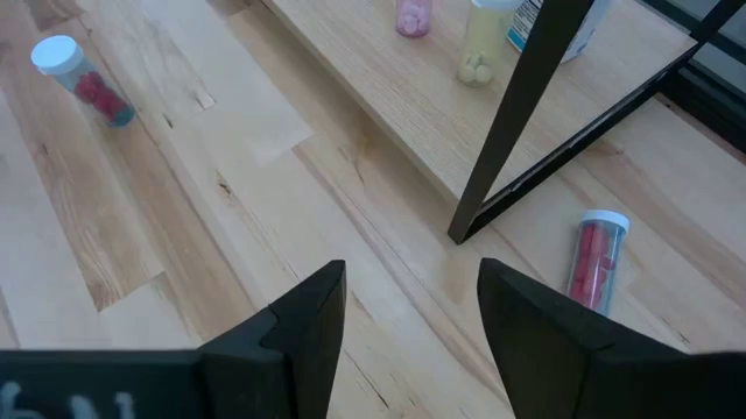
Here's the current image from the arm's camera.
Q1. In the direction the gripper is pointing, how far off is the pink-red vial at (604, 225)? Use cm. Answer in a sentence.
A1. Along the gripper's pointing direction, the pink-red vial at (604, 225) lies ahead of the fingertips by 10.7 centimetres.

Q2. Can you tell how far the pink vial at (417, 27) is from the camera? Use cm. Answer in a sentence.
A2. The image puts the pink vial at (417, 27) at a depth of 24.2 centimetres.

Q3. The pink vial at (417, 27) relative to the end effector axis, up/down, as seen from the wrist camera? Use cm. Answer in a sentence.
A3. In the gripper's frame, the pink vial at (417, 27) sits relative to its pointing line, up or down, at 8.2 centimetres up.

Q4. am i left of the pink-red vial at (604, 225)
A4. yes

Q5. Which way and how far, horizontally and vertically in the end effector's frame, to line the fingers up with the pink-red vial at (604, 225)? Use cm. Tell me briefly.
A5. You'd move 12.2 centimetres to the right and 2.9 centimetres down.

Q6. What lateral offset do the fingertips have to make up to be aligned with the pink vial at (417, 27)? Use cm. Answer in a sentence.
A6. Lining my fingers up with the pink vial at (417, 27) takes a sideways move of 1.5 centimetres to the right.

